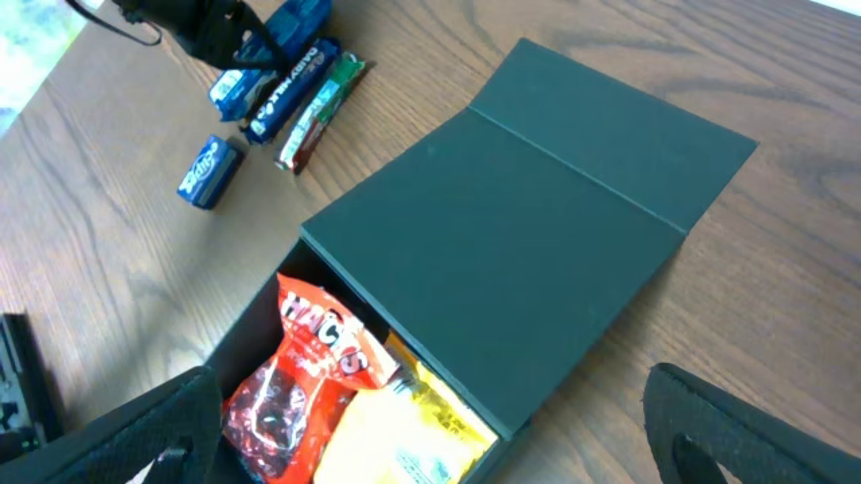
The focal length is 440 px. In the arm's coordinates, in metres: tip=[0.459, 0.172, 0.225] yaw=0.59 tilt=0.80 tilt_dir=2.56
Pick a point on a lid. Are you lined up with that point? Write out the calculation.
Lid: at (498, 241)
Going straight down, the gripper lands at: (542, 384)
Offset right in the image ≈ -0.028 m
Offset up in the image ≈ 0.095 m
Image right, in the arm's axes = (cos(yaw), sin(yaw)) = (cos(0.59), sin(0.59)) = (0.831, 0.556)
Image up, in the arm's axes = (-sin(yaw), cos(yaw)) = (-0.556, 0.831)
Move = offset right × image right + offset up × image up = -0.028 × (0.831, 0.556) + 0.095 × (-0.556, 0.831) = (-0.076, 0.063) m
New position = tip + move = (0.459, 0.172) + (-0.076, 0.063) = (0.383, 0.235) m
Distance to move = √((-0.076)² + 0.063²) = 0.099 m
Lined up (within 0.02 m)? 0.099 ≥ 0.02, so no
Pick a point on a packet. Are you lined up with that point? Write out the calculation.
Packet: at (330, 362)
Going straight down, the gripper lands at: (542, 384)
Offset right in the image ≈ -0.147 m
Offset up in the image ≈ 0.012 m
Image right, in the arm's axes = (cos(yaw), sin(yaw)) = (cos(0.59), sin(0.59)) = (0.831, 0.556)
Image up, in the arm's axes = (-sin(yaw), cos(yaw)) = (-0.556, 0.831)
Move = offset right × image right + offset up × image up = -0.147 × (0.831, 0.556) + 0.012 × (-0.556, 0.831) = (-0.129, -0.072) m
New position = tip + move = (0.459, 0.172) + (-0.129, -0.072) = (0.330, 0.100) m
Distance to move = √((-0.129)² + (-0.072)²) = 0.148 m
Lined up (within 0.02 m)? 0.148 ≥ 0.02, so no
